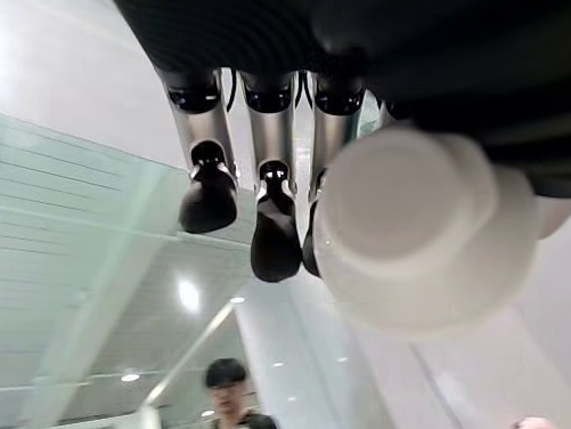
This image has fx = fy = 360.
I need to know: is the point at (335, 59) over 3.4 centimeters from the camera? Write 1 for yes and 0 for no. 1
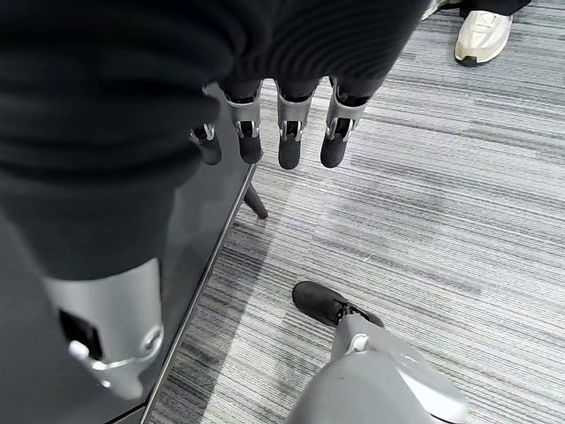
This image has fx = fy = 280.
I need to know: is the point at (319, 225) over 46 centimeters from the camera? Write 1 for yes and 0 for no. 1
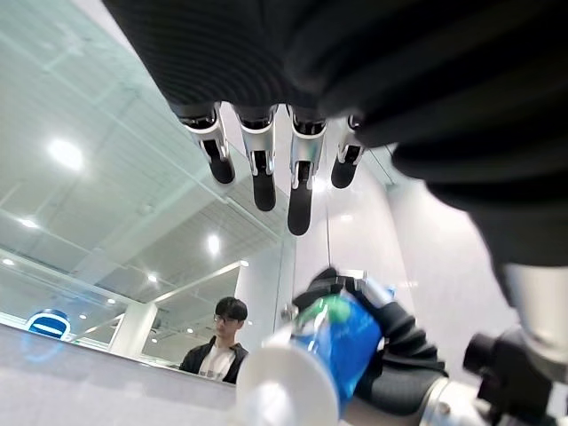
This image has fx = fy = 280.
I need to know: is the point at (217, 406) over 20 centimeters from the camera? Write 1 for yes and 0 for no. 1
